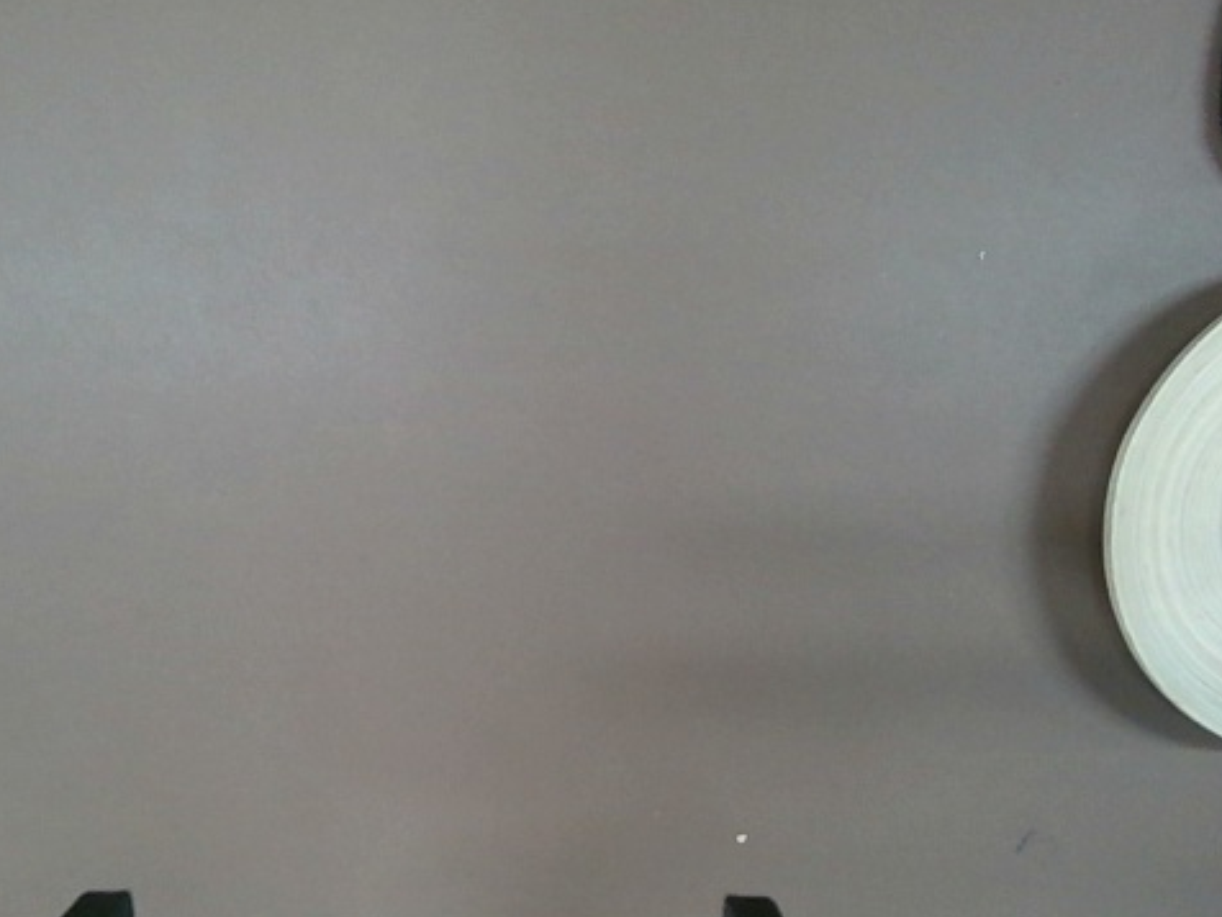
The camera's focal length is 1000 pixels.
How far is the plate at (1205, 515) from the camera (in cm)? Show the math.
Physical size ~ 24.2 cm
Edge pixels: (1204, 335), (1204, 725)
Size in the image = 725 - 335 = 390 px
Distance = focal length * physical size / size in the image = 1000 * 24.2 / 390 = 62.1 cm
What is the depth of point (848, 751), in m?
0.650
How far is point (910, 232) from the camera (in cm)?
59.1
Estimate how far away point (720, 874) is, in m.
0.669
